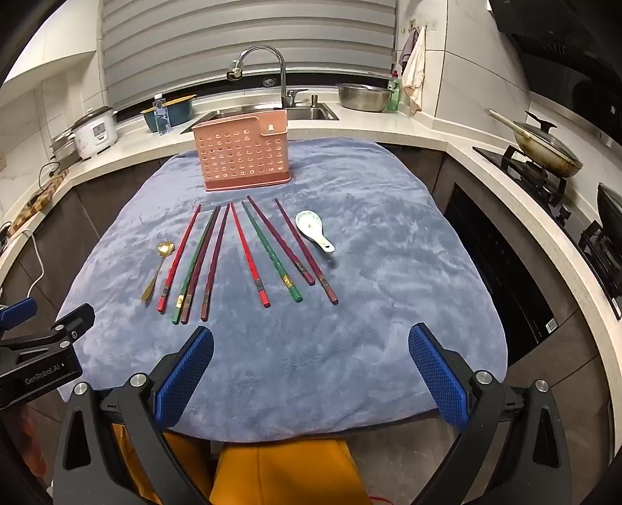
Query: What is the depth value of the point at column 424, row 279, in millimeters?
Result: Somewhere near 292 mm.
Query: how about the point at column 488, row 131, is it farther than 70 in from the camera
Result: Nope
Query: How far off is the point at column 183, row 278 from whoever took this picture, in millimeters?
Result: The point at column 183, row 278 sits about 296 mm away.
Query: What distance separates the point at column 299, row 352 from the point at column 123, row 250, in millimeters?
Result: Somewhere around 353 mm.
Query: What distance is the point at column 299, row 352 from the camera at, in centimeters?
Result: I'd say 23.0 cm.
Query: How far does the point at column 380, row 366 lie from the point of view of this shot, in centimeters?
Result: Around 21.7 cm.
